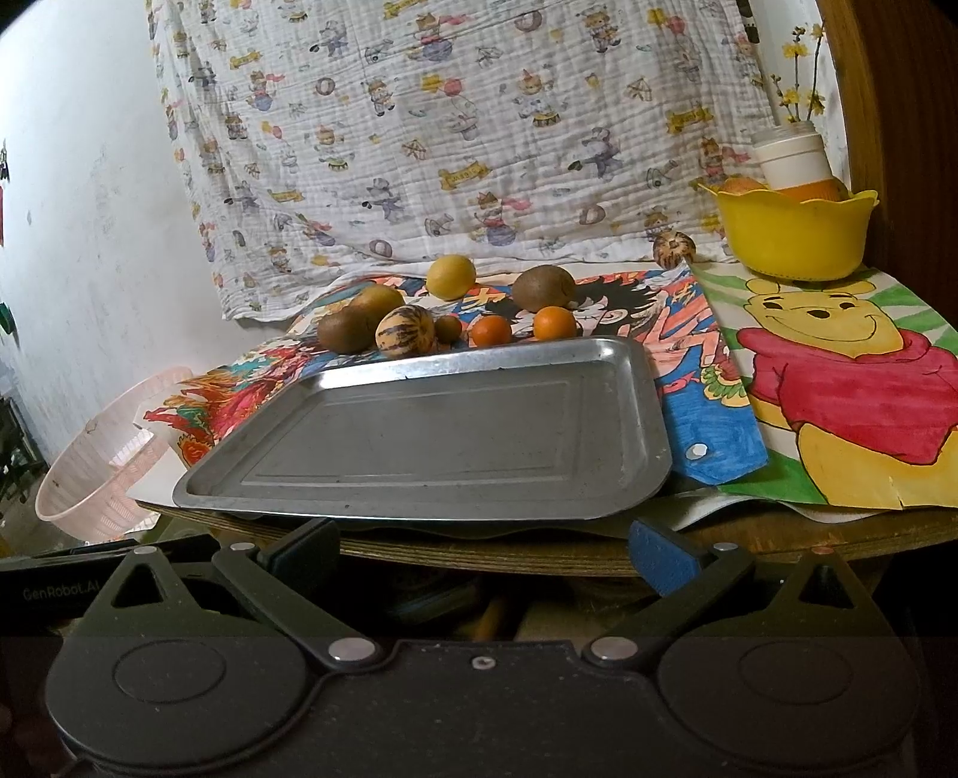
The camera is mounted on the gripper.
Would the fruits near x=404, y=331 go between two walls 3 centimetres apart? No.
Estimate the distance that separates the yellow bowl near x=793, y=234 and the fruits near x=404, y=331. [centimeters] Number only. 38.0
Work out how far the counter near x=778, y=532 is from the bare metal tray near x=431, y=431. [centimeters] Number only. 23.9
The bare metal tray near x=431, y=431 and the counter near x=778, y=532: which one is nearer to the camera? counter
